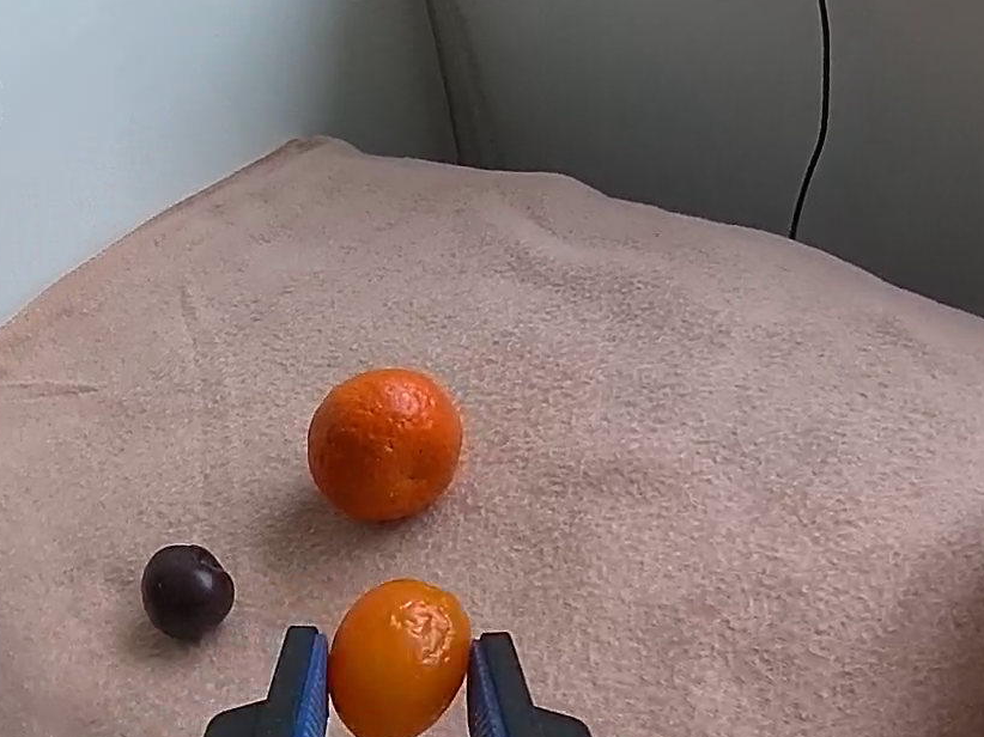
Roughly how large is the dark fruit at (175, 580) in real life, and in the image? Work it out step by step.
Actual span: about 2.5 cm
Opposite edges: (154, 553), (214, 628)
Apparent span = sqrt((214 - 154)^2 + (628 - 553)^2) = 96 px
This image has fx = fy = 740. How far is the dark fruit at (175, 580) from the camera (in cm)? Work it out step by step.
Distance = focal length * actual span / apparent span = 740 * 2.5 / 96 = 19.3 cm
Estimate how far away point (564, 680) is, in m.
0.156
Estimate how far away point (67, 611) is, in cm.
19.8
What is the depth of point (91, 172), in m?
0.323
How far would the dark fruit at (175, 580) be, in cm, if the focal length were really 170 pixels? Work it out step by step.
Distance = focal length * actual span / apparent span = 170 * 2.5 / 96 = 4.4 cm
